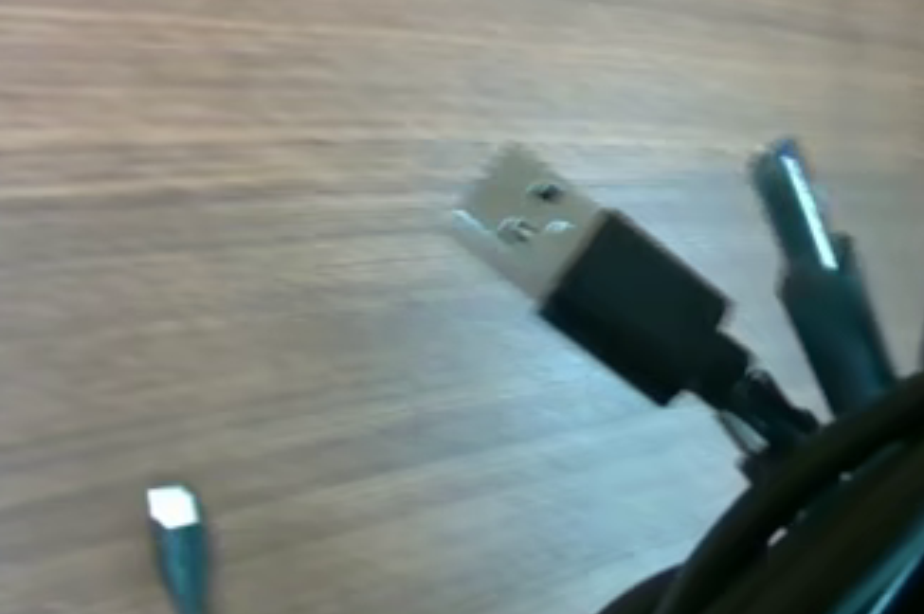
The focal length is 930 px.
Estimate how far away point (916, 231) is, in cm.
40.1
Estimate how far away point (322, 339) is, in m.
0.239
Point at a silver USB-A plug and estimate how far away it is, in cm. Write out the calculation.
Location: (527, 223)
Endpoints: (490, 266), (557, 178)
Apparent size = √((557 - 490)² + (266 - 178)²) = 111 px
Physical size ≈ 1.3 cm
Distance = focal length · physical size / apparent size = 930 · 1.3 / 111 = 10.9 cm
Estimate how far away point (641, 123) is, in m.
0.302
